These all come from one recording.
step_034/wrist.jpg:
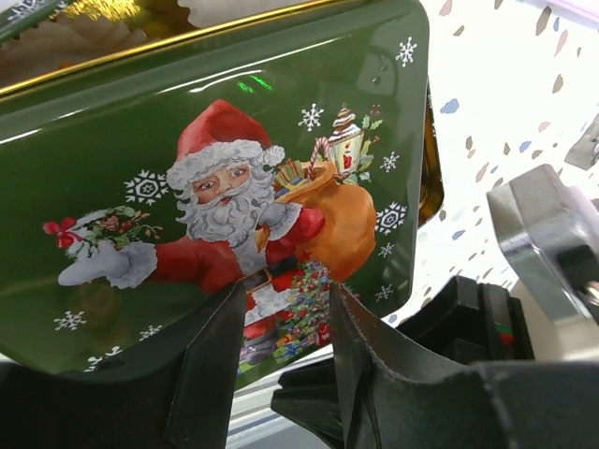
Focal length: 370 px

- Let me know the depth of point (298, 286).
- 16.0 centimetres
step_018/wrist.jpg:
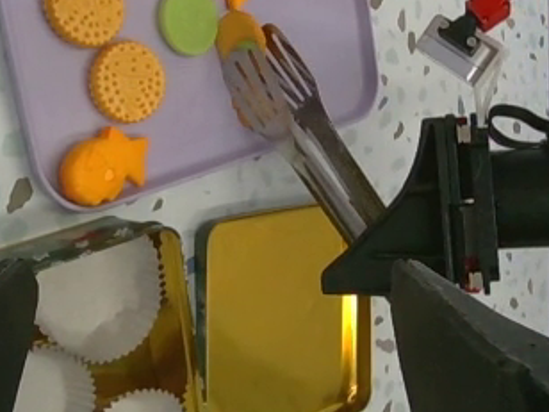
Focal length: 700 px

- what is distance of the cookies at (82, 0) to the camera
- 36.8 centimetres
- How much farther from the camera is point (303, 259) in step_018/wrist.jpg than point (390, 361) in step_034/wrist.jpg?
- 46.1 centimetres
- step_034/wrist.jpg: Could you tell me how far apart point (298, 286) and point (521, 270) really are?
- 8.6 centimetres
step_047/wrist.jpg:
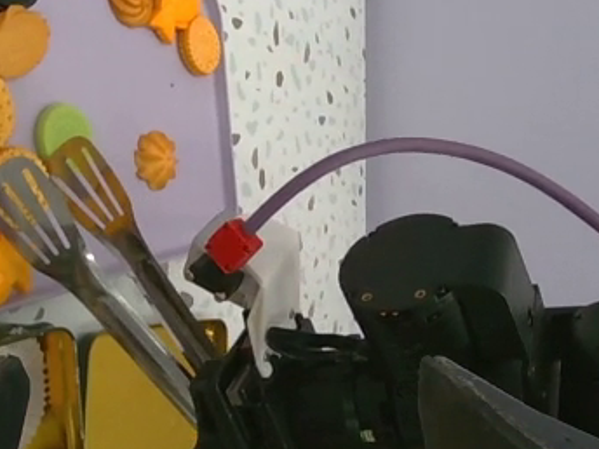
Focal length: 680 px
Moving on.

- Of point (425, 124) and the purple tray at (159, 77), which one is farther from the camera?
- point (425, 124)
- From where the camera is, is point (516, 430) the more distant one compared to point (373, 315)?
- no
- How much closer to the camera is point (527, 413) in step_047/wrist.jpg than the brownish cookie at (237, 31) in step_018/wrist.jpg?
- 33.2 centimetres
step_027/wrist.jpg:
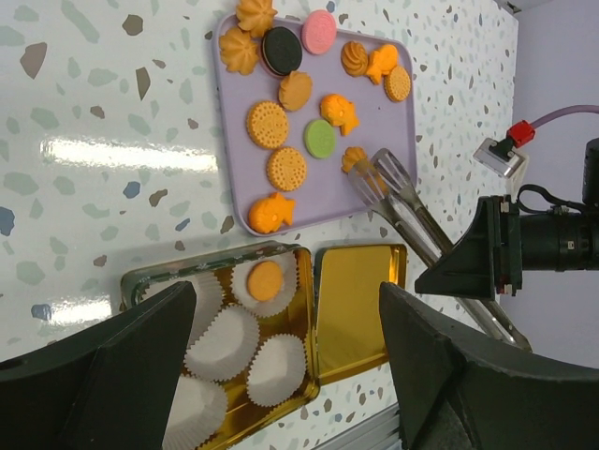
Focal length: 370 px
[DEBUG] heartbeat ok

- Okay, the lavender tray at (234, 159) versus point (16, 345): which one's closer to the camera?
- point (16, 345)
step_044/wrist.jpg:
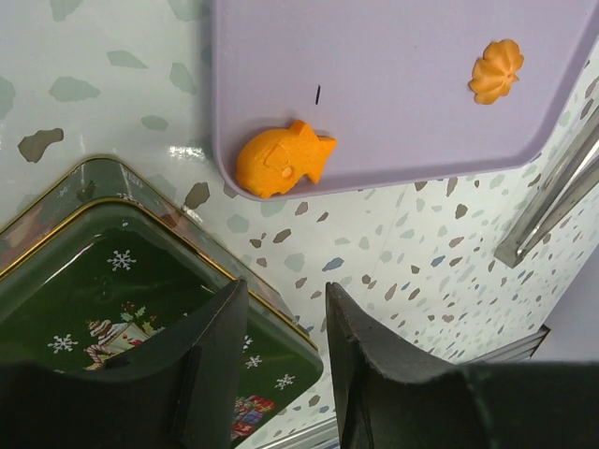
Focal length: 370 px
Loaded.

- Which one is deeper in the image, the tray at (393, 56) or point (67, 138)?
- the tray at (393, 56)
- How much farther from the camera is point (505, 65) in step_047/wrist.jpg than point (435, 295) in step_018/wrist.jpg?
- 77.5 centimetres
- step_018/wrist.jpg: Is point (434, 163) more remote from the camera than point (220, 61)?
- no
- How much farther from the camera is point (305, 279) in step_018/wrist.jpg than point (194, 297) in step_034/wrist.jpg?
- 40.6 centimetres
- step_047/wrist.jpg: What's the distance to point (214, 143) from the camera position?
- 58.3 centimetres
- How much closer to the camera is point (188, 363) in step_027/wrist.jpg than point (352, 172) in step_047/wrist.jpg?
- 57.3 centimetres
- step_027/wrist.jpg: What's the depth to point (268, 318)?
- 38.3 centimetres
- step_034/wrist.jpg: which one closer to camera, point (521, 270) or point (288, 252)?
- point (521, 270)
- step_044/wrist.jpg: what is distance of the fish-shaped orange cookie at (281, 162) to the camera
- 18.9 centimetres
